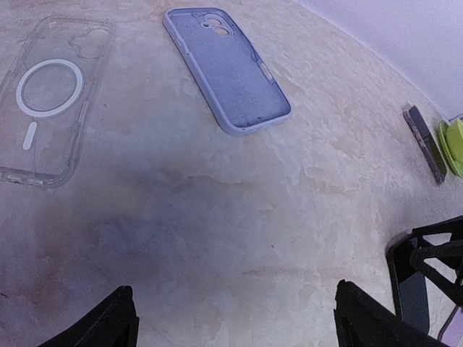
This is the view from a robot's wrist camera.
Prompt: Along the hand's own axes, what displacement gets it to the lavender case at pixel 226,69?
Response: left: 0.5 centimetres, then up: 7.6 centimetres, then forward: 17.6 centimetres

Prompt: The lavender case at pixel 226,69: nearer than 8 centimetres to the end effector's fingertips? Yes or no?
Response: no

